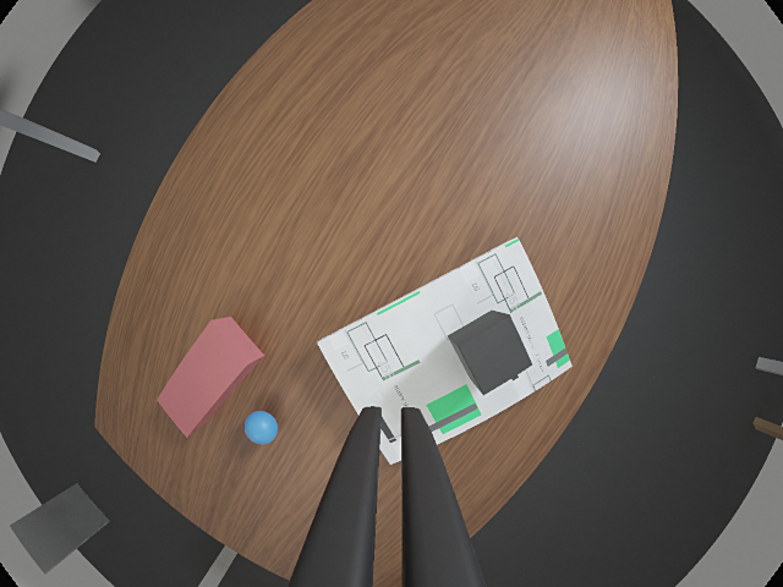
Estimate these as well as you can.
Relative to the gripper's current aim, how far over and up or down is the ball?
Left by 11.6 cm, then down by 11.5 cm.
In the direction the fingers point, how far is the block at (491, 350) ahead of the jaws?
8.5 cm.
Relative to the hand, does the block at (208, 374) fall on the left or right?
Left.
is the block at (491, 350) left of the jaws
No.
